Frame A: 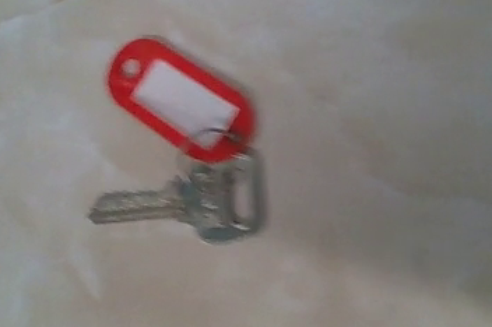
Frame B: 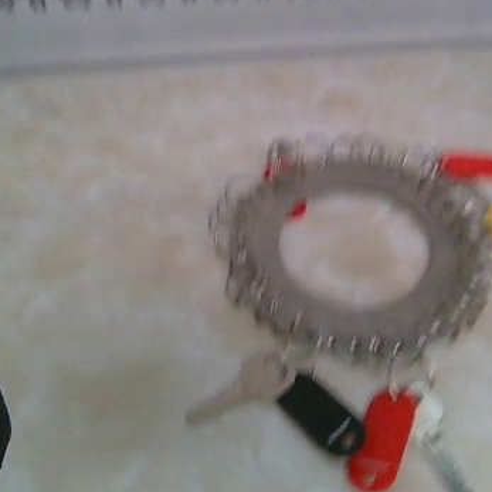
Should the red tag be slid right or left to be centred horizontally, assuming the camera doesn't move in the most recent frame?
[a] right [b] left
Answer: b
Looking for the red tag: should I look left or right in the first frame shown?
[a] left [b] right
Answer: a
